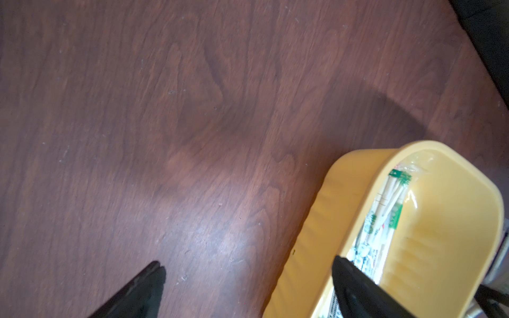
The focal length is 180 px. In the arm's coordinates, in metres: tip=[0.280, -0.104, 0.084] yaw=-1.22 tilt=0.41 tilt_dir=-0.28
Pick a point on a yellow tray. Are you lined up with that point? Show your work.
Yellow tray: pixel (446, 239)
Going straight down, the gripper lands at: (232, 209)
Error right in the image: about 0.216 m
Error up in the image: about -0.038 m
Image right, in the arm's axes = (cos(yaw), sin(yaw)) = (cos(-1.22), sin(-1.22)) = (0.344, -0.939)
Image up, in the arm's axes = (-sin(yaw), cos(yaw)) = (0.939, 0.344)
Move = error right * image right + error up * image up = 0.216 * (0.344, -0.939) + (-0.038) * (0.939, 0.344) = (0.039, -0.216) m
Target = tip + move = (0.280, -0.104) + (0.039, -0.216) = (0.319, -0.320) m
Distance to move = sqrt(0.039^2 + (-0.216)^2) = 0.219 m
Lined up (within 0.02 m)? 0.219 >= 0.02, so no
